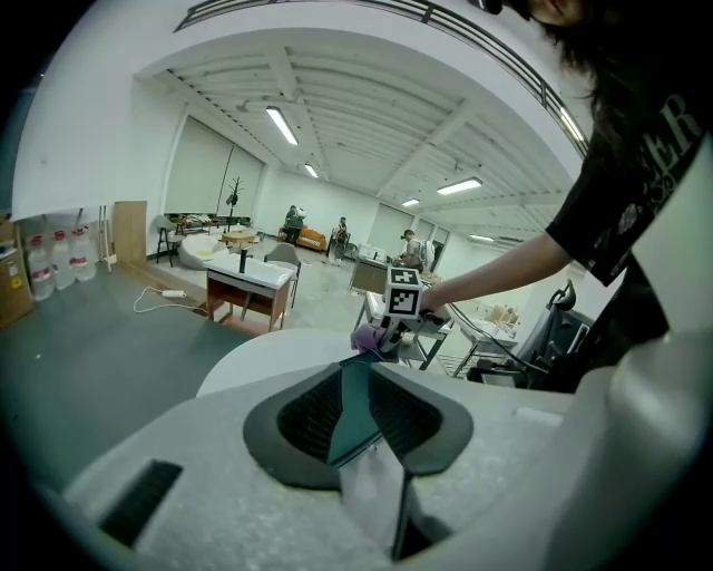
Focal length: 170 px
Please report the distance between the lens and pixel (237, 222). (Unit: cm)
It's 422.0 cm away.
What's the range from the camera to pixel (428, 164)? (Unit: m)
I'd say 2.640 m.
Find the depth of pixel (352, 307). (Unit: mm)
About 2802 mm.
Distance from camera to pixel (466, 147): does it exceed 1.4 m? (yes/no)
Yes
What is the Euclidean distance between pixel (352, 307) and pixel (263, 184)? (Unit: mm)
Estimated: 4843 mm.
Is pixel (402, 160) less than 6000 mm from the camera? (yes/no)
Yes
